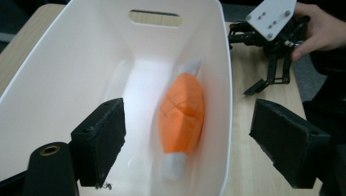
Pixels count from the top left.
camera-to-surface at column 235, row 98 minus camera-to-orange soft toy at column 182, row 111? Reply in plain English. -> Roughly 0.100m.
I want the one farther from the camera, the white bin at column 61, row 61 or the surface at column 181, row 178. Reply in plain English. -> Farther: the surface at column 181, row 178
Can you tell how much farther the camera is from the surface at column 27, row 26 than from the surface at column 149, row 175? Reply in plain English. -> 0.137m, approximately.
Looking at this photo, is the surface at column 145, row 141 or the surface at column 318, row 109 farther from where the picture was taken? Reply in plain English. -> My answer is the surface at column 318, row 109.
What depth would a depth sensor at the camera report for the surface at column 188, row 105? Reply in plain English. -> 0.232m from the camera.
How much distance lies between the white bin at column 61, row 61 and the surface at column 188, row 105, point to point? Reply in plain English. -> About 0.165m apart.
Give the 3D distance separating the surface at column 149, row 175 and the orange soft toy at column 182, row 111. Reply in plain English. -> 0.108m or so.
